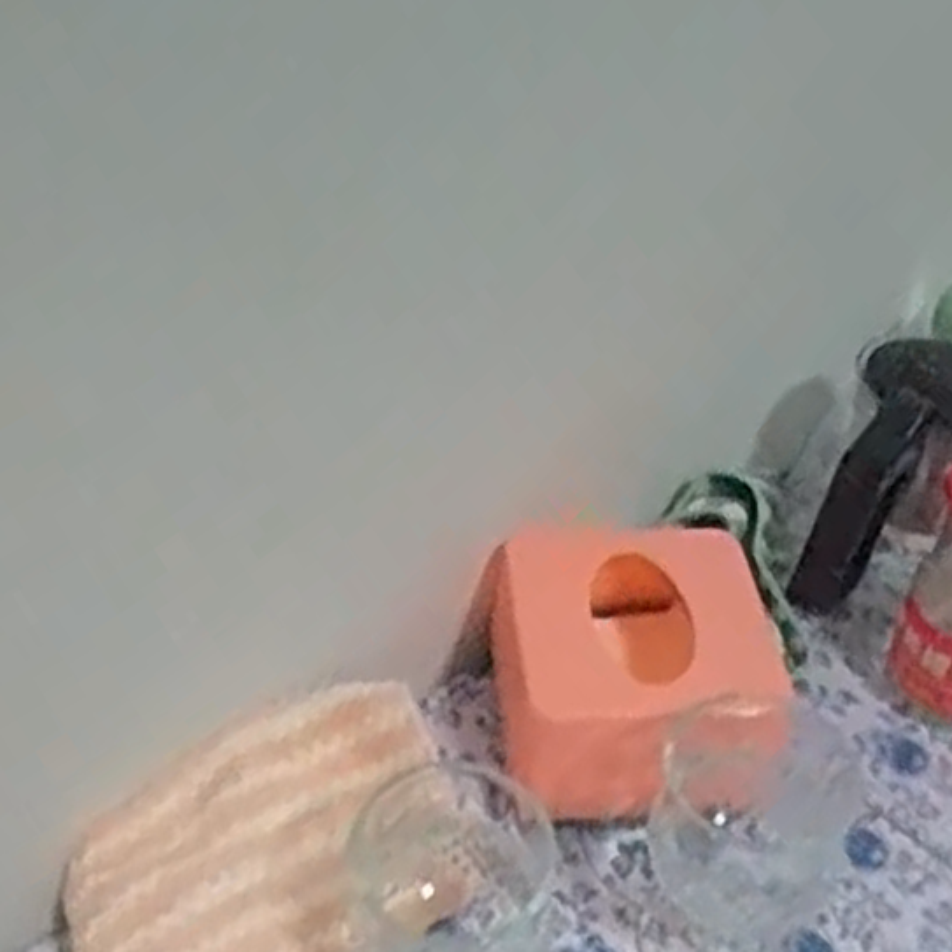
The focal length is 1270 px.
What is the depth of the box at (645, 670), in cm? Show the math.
Edges: (493, 676), (791, 678)
Real size ≈ 12.6 cm
Apparent size = √((791 - 493)² + (678 - 676)²) = 298 px
Depth = focal length × real size / apparent size = 1270 × 12.6 / 298 = 53.7 cm
